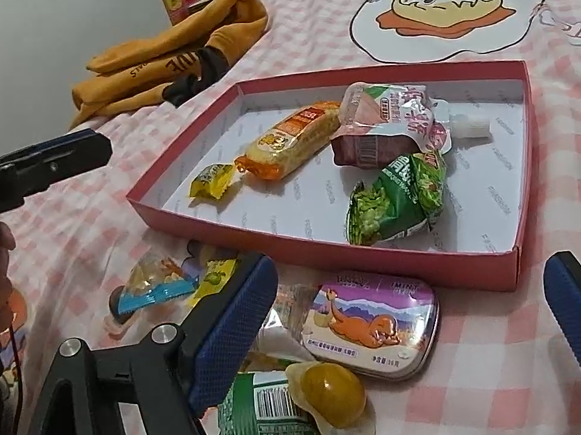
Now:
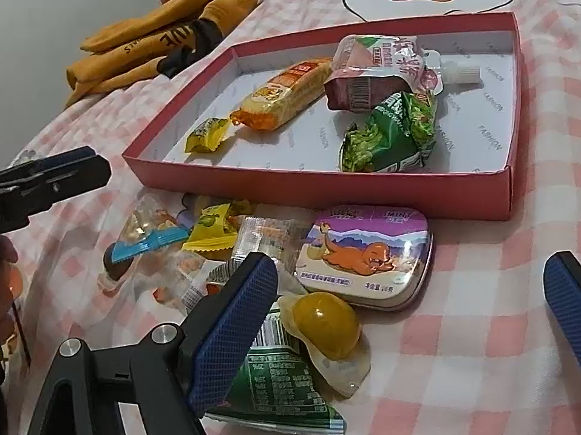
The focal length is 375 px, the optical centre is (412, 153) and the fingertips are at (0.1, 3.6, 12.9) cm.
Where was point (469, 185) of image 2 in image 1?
[477, 262]
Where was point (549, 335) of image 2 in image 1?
[549, 413]
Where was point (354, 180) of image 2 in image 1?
[361, 253]
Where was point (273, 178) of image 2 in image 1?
[279, 243]
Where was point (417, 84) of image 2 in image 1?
[426, 141]
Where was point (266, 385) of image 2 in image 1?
out of view
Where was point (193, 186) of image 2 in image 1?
[198, 237]
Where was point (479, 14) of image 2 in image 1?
[490, 62]
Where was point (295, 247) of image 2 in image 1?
[302, 310]
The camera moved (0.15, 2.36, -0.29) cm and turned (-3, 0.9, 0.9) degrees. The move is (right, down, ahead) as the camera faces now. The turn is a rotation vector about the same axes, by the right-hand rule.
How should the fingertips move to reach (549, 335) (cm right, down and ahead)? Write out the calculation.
Same point in image 1: (549, 413)
Lens distortion: too large to triangulate
Depth ≈ 11.4 cm
Right of the camera ≈ 4.8 cm
Down from the camera ≈ 6.4 cm
From the fingertips = (right, down, depth) − fingertips = (4.8, 6.4, 11.4) − (0.1, 3.6, 12.9) = (4.7, 2.8, -1.5) cm
If I closed now, would that point be between the fingertips? no
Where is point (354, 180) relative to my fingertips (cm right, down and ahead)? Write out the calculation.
Same point in image 1: (361, 253)
Lens distortion: small
Without the rotation = (361, 253) rotated by (3, -0.9, -0.9) degrees = (357, 233)
Shift in y = 233 − 180 = 53 px
Pixels from centre = 233 − 153 = 80 px
Depth = (focal length × move down − pixels from centre × move ahead) ÷ shift = (375 × 2.36 − 80 × (-0.29)) ÷ 53 = (885 − (-23.2)) ÷ 53 = 908.2 ÷ 53 = 17.1 cm
Right of the camera = (x − centre x) × depth ÷ focal length = (354 − 412) × 17.1 ÷ 375 = -2.6 cm
Down from the camera = (y − centre y) × depth ÷ focal length = (180 − 153) × 17.1 ÷ 375 = 1.2 cm
From the fingertips = (right, down, depth) − fingertips = (-2.6, 1.2, 17.1) − (0.1, 3.6, 12.9) = (-2.7, -2.4, 4.2) cm
If I closed now, would that point be between the fingertips? no
